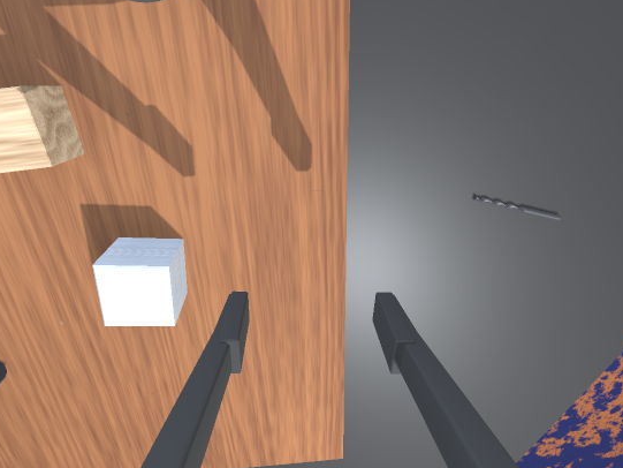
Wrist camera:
The distance between the lens and the block at pixel <142, 281> is 19 centimeters.
The cube at pixel <14, 128> appears at a camera distance of 15 centimeters.
In this image, the depth of pixel <267, 40> is roughly 19 centimeters.
The picture puts pixel <570, 243> at a depth of 26 centimeters.
